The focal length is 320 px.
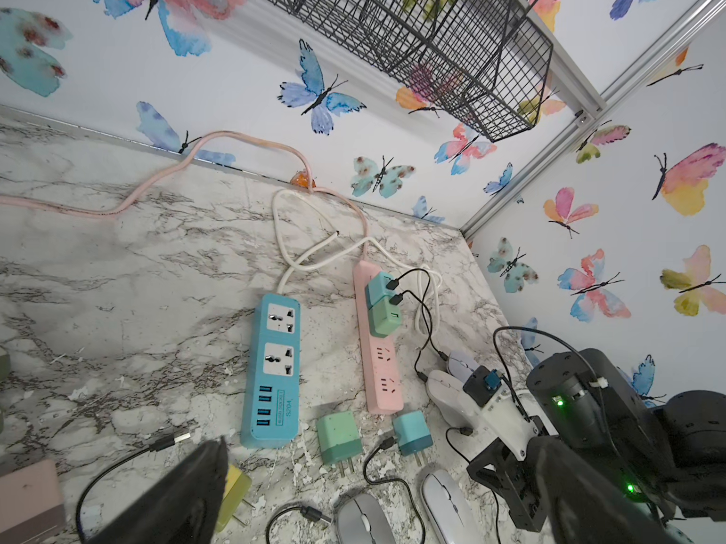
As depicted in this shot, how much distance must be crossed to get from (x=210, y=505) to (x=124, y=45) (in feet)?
1.597

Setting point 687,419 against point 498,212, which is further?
point 498,212

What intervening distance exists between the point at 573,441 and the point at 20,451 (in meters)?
0.425

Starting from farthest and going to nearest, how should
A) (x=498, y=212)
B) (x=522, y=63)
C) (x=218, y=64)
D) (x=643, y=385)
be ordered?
(x=498, y=212), (x=643, y=385), (x=522, y=63), (x=218, y=64)

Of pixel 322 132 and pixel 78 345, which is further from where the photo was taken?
pixel 322 132

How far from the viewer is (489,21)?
455mm

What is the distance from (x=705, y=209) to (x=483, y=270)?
46.1 cm

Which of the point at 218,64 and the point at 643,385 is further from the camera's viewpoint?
the point at 643,385

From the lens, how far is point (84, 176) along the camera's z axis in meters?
0.386

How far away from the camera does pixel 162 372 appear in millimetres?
319

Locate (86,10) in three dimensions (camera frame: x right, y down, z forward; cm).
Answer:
(-29.3, -26.1, 35.0)

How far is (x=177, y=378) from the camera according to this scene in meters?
0.324

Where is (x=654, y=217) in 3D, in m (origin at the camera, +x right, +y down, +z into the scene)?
(0.584, -0.103, 0.612)

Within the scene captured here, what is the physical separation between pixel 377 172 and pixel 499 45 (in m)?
0.285

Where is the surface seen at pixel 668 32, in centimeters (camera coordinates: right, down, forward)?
(58.7, -43.2, 58.6)

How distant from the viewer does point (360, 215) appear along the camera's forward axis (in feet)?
2.126

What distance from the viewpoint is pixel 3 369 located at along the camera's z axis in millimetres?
260

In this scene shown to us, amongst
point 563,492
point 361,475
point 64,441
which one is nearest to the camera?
point 563,492

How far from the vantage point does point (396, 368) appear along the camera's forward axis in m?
0.450

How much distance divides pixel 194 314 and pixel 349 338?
20.5 cm

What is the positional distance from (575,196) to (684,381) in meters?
0.405

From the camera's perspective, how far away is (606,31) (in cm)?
55.1

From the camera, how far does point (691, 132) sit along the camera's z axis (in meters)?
0.576
